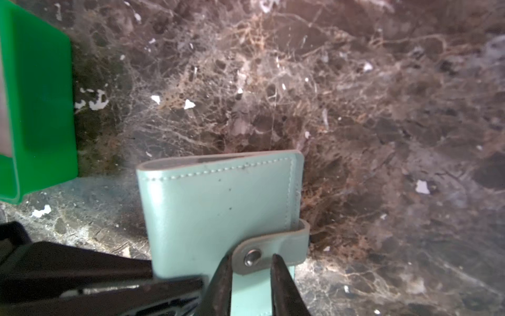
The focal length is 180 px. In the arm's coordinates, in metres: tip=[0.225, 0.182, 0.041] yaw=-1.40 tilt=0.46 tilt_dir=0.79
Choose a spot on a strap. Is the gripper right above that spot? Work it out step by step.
Strap: at (288, 244)
Where the gripper would land: (248, 265)
Offset right in the picture: about 0.020 m
Offset up in the picture: about 0.013 m
Picture right, in the arm's axes = (cos(yaw), sin(yaw)) = (cos(-1.40), sin(-1.40)) = (0.170, -0.985)
Picture up, in the arm's axes = (-sin(yaw), cos(yaw)) = (0.985, 0.170)
Move = offset right * picture right + offset up * picture up = 0.020 * (0.170, -0.985) + 0.013 * (0.985, 0.170) = (0.016, -0.017) m
Goal = tip + move = (0.225, 0.182) + (0.016, -0.017) = (0.241, 0.165) m
Length of the move = sqrt(0.016^2 + (-0.017)^2) = 0.023 m
Lined up (within 0.02 m)? 0.023 >= 0.02, so no
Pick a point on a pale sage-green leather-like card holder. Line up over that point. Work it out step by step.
Pale sage-green leather-like card holder: at (221, 203)
Where the gripper would land: (248, 265)
Offset right in the picture: about -0.009 m
Offset up in the picture: about 0.035 m
Picture right, in the arm's axes = (cos(yaw), sin(yaw)) = (cos(-1.40), sin(-1.40)) = (0.170, -0.985)
Picture up, in the arm's axes = (-sin(yaw), cos(yaw)) = (0.985, 0.170)
Move = offset right * picture right + offset up * picture up = -0.009 * (0.170, -0.985) + 0.035 * (0.985, 0.170) = (0.033, 0.015) m
Goal = tip + move = (0.225, 0.182) + (0.033, 0.015) = (0.258, 0.197) m
Length of the move = sqrt(0.033^2 + 0.015^2) = 0.036 m
Lined up before the move (within 0.02 m)? 0.036 >= 0.02, so no
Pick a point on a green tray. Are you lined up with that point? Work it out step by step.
Green tray: at (51, 138)
Where the gripper would land: (248, 265)
Offset right in the picture: about -0.163 m
Offset up in the picture: about 0.065 m
Picture right, in the arm's axes = (cos(yaw), sin(yaw)) = (cos(-1.40), sin(-1.40)) = (0.170, -0.985)
Picture up, in the arm's axes = (-sin(yaw), cos(yaw)) = (0.985, 0.170)
Move = offset right * picture right + offset up * picture up = -0.163 * (0.170, -0.985) + 0.065 * (0.985, 0.170) = (0.036, 0.172) m
Goal = tip + move = (0.225, 0.182) + (0.036, 0.172) = (0.261, 0.354) m
Length of the move = sqrt(0.036^2 + 0.172^2) = 0.176 m
Lined up (within 0.02 m)? 0.176 >= 0.02, so no
